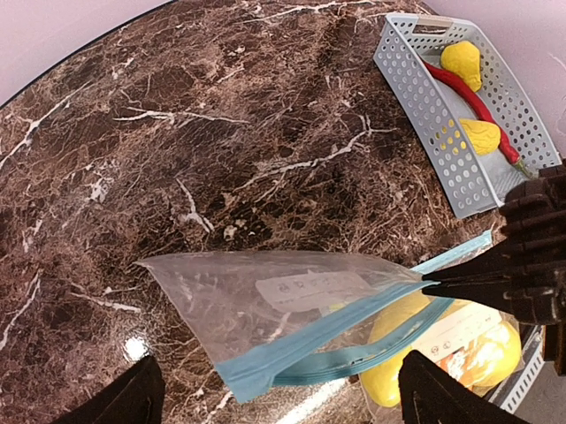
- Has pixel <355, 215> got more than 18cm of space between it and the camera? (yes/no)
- yes
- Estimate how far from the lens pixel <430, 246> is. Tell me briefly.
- Approximately 33.0cm.
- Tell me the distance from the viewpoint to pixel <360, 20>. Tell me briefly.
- It's roughly 43.2cm from the lens.
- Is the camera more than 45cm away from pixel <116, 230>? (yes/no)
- no
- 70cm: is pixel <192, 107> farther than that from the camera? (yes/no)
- no
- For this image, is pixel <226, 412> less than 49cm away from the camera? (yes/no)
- yes
